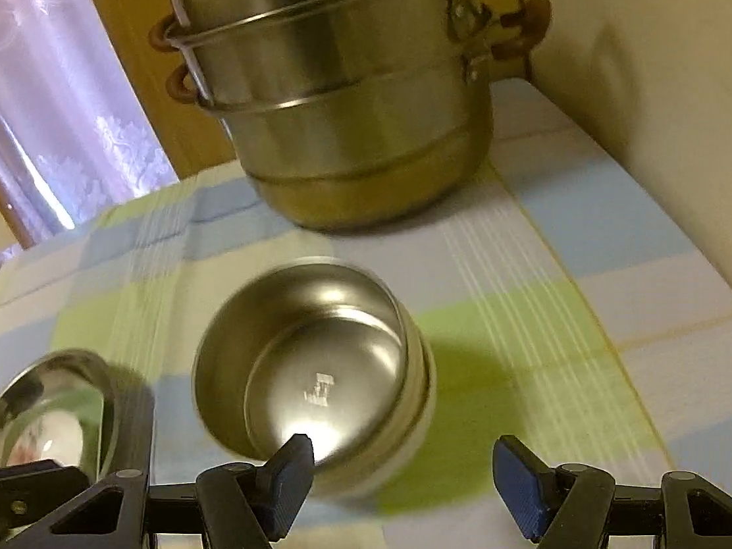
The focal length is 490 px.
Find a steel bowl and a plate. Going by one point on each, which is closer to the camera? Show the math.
Steel bowl: pixel (305, 366), depth ≈ 28.1 cm
Plate: pixel (95, 379), depth ≈ 37.2 cm
Comparison: 28.1 < 37.2
Closer: steel bowl
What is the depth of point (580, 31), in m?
0.431
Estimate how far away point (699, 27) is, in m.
0.257
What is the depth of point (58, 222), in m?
1.432
